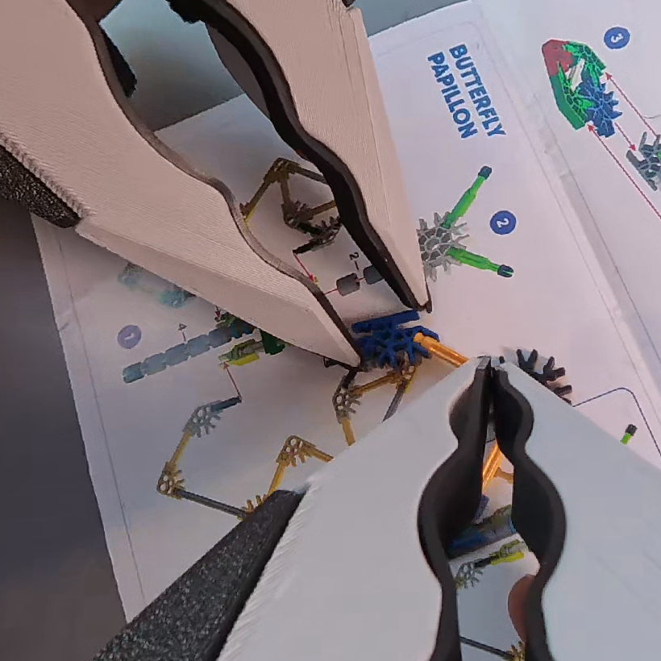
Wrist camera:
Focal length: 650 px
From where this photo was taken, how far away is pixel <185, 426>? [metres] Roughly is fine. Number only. 0.19
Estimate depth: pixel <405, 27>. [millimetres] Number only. 208
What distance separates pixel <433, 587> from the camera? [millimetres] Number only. 76
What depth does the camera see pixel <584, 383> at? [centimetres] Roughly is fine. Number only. 15
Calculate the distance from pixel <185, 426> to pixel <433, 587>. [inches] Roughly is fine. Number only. 5
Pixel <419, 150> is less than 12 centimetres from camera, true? No
